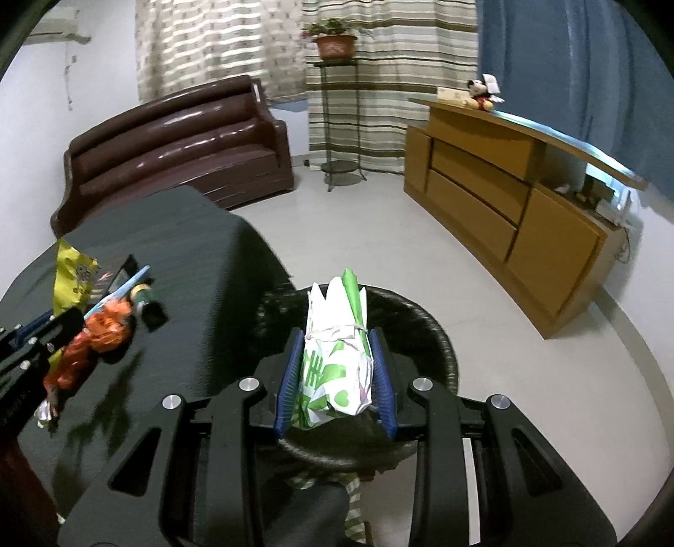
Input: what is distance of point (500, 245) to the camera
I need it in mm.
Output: 936 millimeters
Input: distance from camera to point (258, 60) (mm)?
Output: 1578 millimeters
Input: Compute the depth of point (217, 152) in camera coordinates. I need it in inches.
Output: 68.0 inches
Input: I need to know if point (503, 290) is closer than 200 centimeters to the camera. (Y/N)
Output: Y
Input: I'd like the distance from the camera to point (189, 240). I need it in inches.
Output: 11.4 inches
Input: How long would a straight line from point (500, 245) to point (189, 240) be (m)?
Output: 1.085 meters
